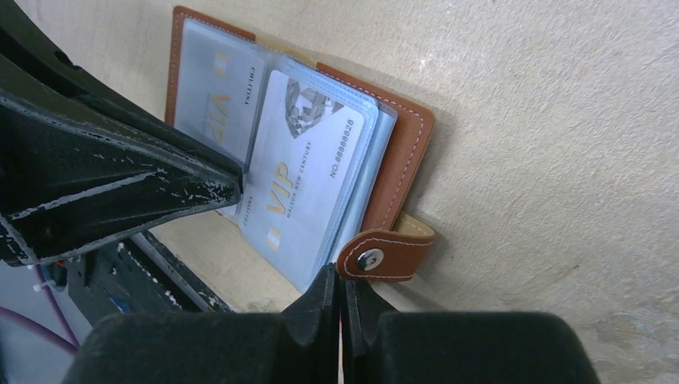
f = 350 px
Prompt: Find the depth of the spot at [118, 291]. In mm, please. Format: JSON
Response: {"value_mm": 312}

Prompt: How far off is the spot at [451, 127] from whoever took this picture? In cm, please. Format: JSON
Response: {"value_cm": 12.9}

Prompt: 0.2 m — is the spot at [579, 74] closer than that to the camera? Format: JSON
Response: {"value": true}

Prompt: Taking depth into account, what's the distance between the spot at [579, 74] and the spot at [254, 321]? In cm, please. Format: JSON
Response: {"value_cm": 11.7}

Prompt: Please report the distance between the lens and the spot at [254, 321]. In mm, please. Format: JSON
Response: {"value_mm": 34}

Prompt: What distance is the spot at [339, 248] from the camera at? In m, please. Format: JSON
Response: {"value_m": 0.148}

